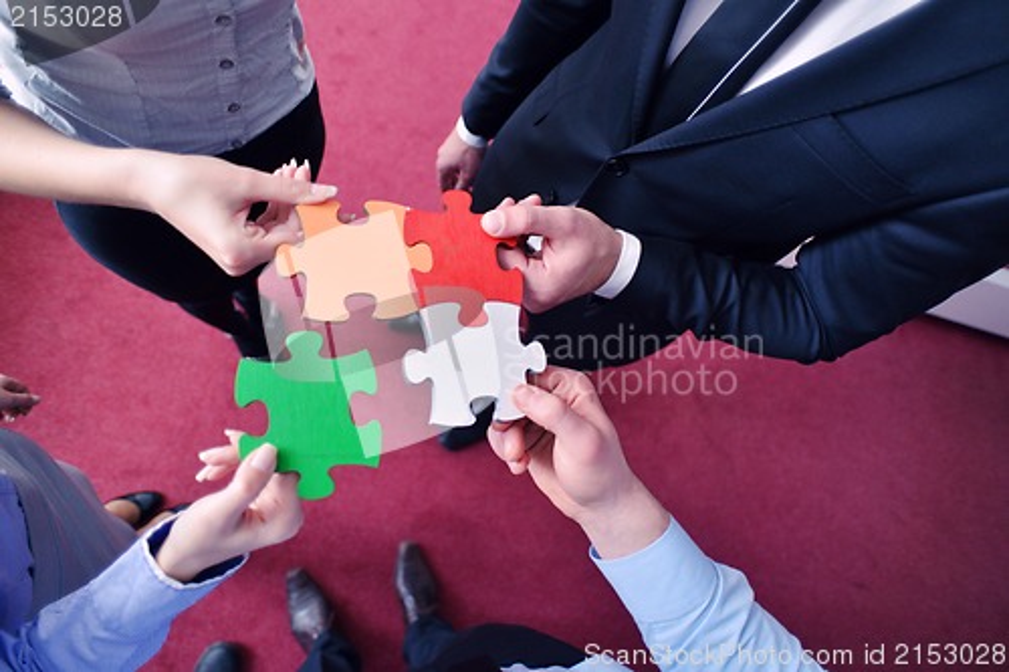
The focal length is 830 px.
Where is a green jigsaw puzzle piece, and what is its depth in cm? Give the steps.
Location: (311, 410)
Edges: (287, 338), (331, 493)
Size in pixels = √((331 − 287)² + (493 − 338)²) = 161 px
Physical size ≈ 12.4 cm
Depth = focal length × physical size ÷ size in pixels = 830 × 12.4 ÷ 161 = 63.9 cm
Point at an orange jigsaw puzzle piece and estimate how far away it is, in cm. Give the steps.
Location: (354, 261)
Edges: (277, 255), (430, 267)
Size in pixels = √((430 − 277)² + (267 − 255)²) = 153 px
Physical size ≈ 11.8 cm
Depth = focal length × physical size ÷ size in pixels = 830 × 11.8 ÷ 153 = 64.0 cm
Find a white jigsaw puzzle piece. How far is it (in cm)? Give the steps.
Location: (473, 362)
Edges: (408, 378), (541, 344)
Size in pixels = √((541 − 408)² + (378 − 344)²) = 137 px
Physical size ≈ 10.8 cm
Depth = focal length × physical size ÷ size in pixels = 830 × 10.8 ÷ 137 = 65.4 cm
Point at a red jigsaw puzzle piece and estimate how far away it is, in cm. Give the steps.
Location: (461, 259)
Edges: (430, 212), (483, 313)
Size in pixels = √((483 − 430)² + (313 − 212)²) = 114 px
Physical size ≈ 8.8 cm
Depth = focal length × physical size ÷ size in pixels = 830 × 8.8 ÷ 114 = 64.1 cm
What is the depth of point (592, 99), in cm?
72.7
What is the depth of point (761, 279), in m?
0.74
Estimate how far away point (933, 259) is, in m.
0.63
